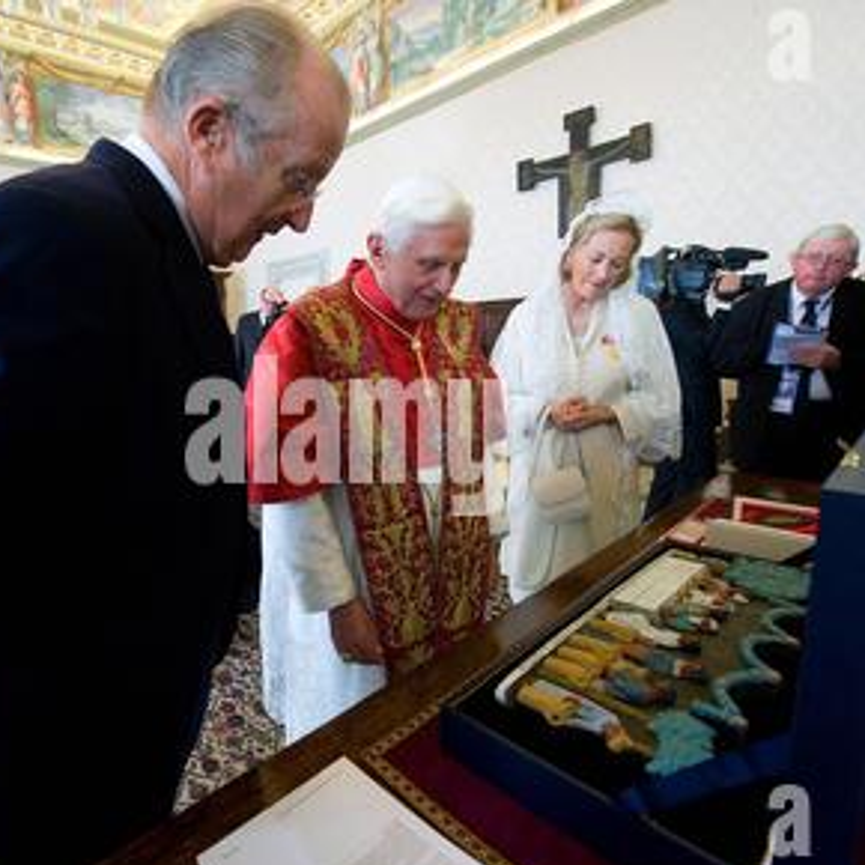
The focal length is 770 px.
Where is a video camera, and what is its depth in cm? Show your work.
Position in the image: (696, 272)
Endpoints: (639, 278), (768, 258)
Apparent size = sqrt((768 - 639)**2 + (278 - 258)**2) = 131 px
Physical size ~ 48.0 cm
Depth = focal length * physical size / apparent size = 770 * 48.0 / 131 = 282.1 cm
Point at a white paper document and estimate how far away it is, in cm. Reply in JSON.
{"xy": [341, 839], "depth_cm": 79.2}
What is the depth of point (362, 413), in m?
1.439
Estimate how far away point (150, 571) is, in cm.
89.8
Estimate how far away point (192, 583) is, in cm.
93.8
